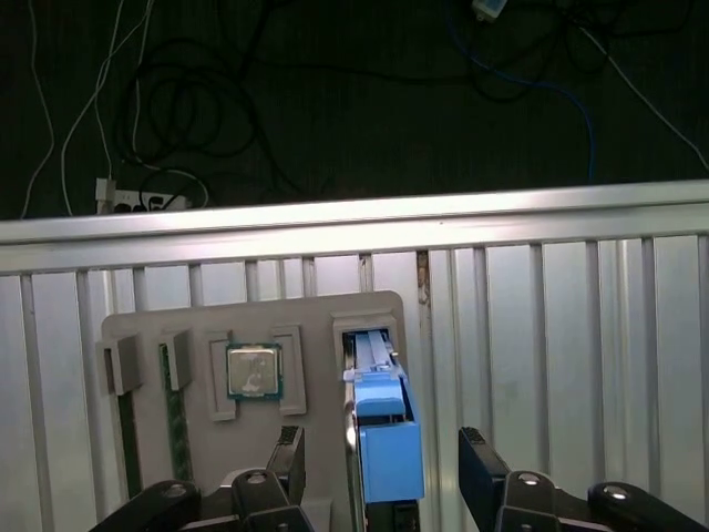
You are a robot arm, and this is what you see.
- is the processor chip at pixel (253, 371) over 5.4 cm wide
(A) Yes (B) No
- (B)
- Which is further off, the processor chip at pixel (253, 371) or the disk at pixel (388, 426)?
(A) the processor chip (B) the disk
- (A)
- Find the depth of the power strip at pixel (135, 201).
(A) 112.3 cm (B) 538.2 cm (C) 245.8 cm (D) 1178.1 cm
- (A)
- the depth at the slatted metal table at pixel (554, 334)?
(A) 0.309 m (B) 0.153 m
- (A)
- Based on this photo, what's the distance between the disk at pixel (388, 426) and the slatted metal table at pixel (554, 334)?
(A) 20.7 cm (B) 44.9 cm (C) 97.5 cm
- (A)
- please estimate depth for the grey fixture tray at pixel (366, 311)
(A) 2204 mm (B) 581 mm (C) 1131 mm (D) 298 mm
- (D)
